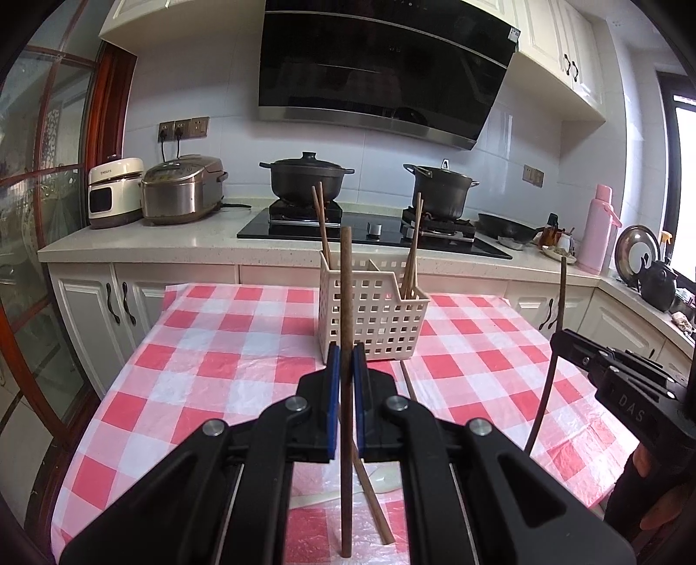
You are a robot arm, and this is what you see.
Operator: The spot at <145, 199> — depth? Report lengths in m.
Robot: 0.638 m
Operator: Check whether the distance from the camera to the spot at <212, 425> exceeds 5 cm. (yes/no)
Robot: yes
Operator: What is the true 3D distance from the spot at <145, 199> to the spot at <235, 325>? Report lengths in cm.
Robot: 58.7 cm
